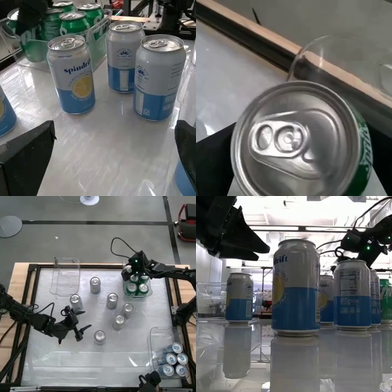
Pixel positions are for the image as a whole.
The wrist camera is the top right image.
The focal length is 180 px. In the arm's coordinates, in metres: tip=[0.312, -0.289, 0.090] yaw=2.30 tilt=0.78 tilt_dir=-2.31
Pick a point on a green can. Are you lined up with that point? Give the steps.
Green can: pixel (295, 144)
Going straight down, the gripper lands at: (305, 128)
Offset right in the image ≈ -0.004 m
Offset up in the image ≈ -0.015 m
Image right, in the arm's axes = (cos(yaw), sin(yaw)) = (cos(2.30), sin(2.30)) = (-0.666, 0.746)
Image up, in the arm's axes = (-sin(yaw), cos(yaw)) = (-0.746, -0.666)
Move = offset right × image right + offset up × image up = -0.004 × (-0.666, 0.746) + (-0.015) × (-0.746, -0.666) = (0.014, 0.007) m
New position = tip + move = (0.312, -0.289) + (0.014, 0.007) = (0.326, -0.282) m
Distance to move = √(0.014² + 0.007²) = 0.016 m
Lined up (within 0.02 m)? 0.016 < 0.02, so yes
